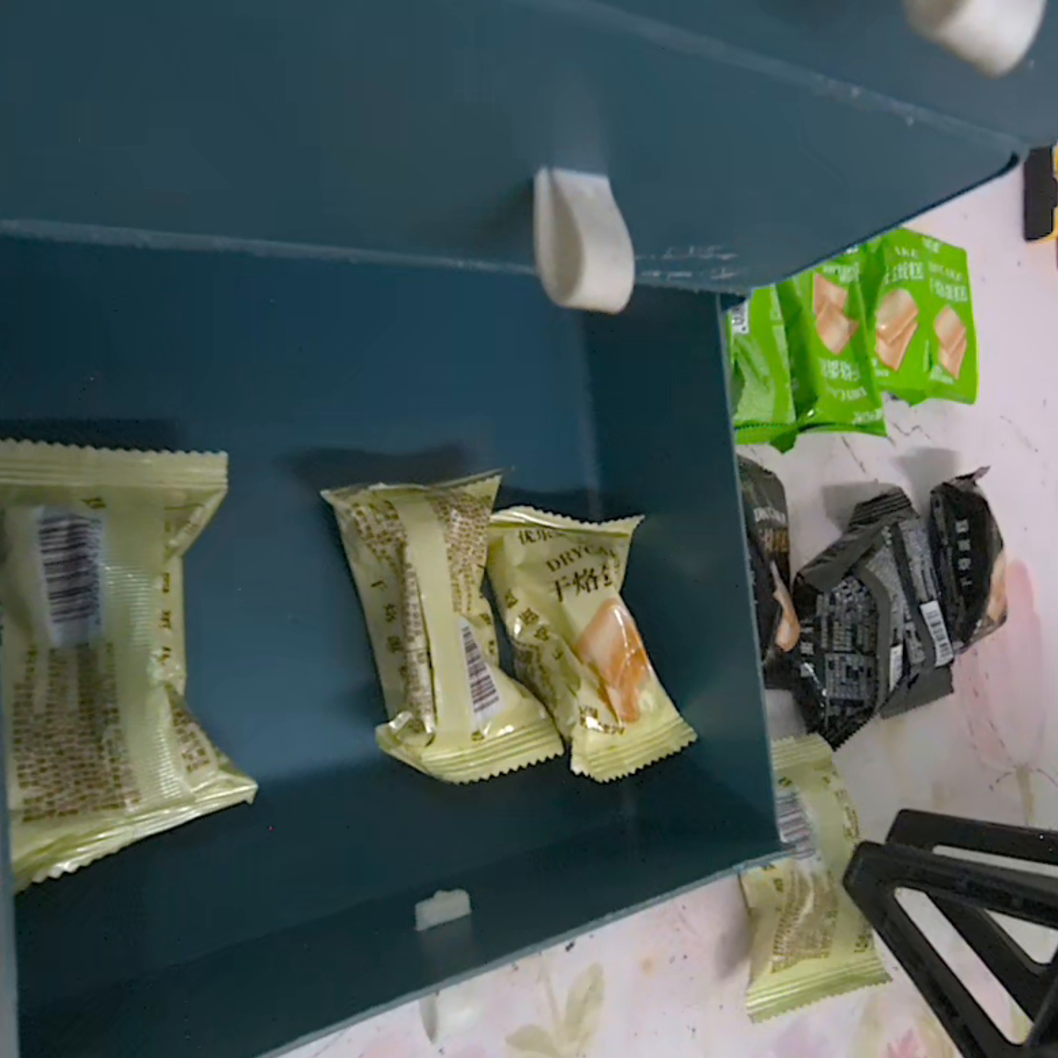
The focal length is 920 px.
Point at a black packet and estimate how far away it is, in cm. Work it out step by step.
Position in the image: (967, 541)
Endpoints: (952, 478), (984, 635)
Span in the image = sqrt((984 - 952)**2 + (635 - 478)**2) = 160 px
Real span ~ 6.5 cm
Distance = focal length * real span / span in the image = 920 * 6.5 / 160 = 37.4 cm
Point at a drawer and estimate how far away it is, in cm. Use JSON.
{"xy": [169, 962], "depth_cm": 21.2}
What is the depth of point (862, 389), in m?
0.37
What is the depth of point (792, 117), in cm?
15.3
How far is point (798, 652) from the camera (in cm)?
34.6
